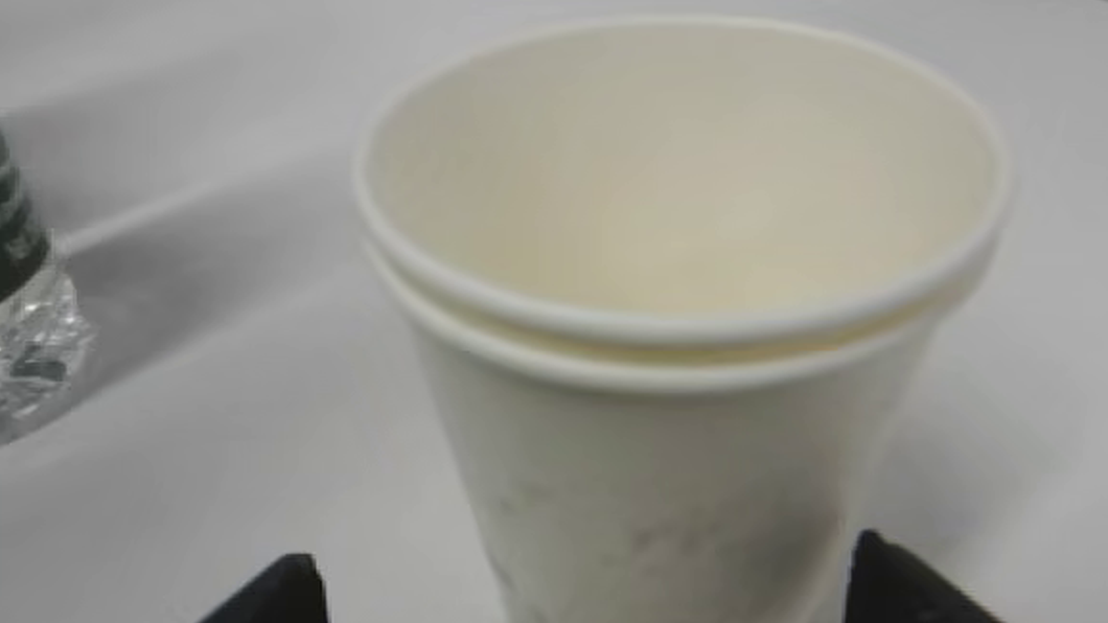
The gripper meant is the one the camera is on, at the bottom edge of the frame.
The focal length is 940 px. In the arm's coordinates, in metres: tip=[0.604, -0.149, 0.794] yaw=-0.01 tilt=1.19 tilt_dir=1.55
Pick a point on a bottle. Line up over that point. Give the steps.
Bottle: at (37, 336)
Spot straight below the gripper: (587, 605)
Gap right in the image ≈ -0.114 m
Gap up in the image ≈ 0.087 m
Image right, in the arm's axes = (cos(yaw), sin(yaw)) = (cos(-0.01), sin(-0.01)) = (1.000, -0.010)
Image up, in the arm's axes = (-sin(yaw), cos(yaw)) = (0.010, 1.000)
Move = gap right * image right + gap up * image up = -0.114 * (1.000, -0.010) + 0.087 * (0.010, 1.000) = (-0.113, 0.088) m
New position = tip + move = (0.604, -0.149) + (-0.113, 0.088) = (0.491, -0.061) m
Length of the move = sqrt((-0.113)^2 + 0.088^2) = 0.143 m
Lined up before moving (within 0.02 m)? 0.143 >= 0.02, so no
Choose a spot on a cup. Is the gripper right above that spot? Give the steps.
Cup: at (675, 246)
Spot straight below the gripper: (587, 605)
Gap right in the image ≈ 0.014 m
Gap up in the image ≈ 0.054 m
Image right, in the arm's axes = (cos(yaw), sin(yaw)) = (cos(-0.01), sin(-0.01)) = (1.000, -0.010)
Image up, in the arm's axes = (-sin(yaw), cos(yaw)) = (0.010, 1.000)
Move = gap right * image right + gap up * image up = 0.014 * (1.000, -0.010) + 0.054 * (0.010, 1.000) = (0.015, 0.054) m
New position = tip + move = (0.604, -0.149) + (0.015, 0.054) = (0.619, -0.095) m
Length of the move = sqrt(0.015^2 + 0.054^2) = 0.056 m
Lined up (within 0.02 m)? 0.056 >= 0.02, so no
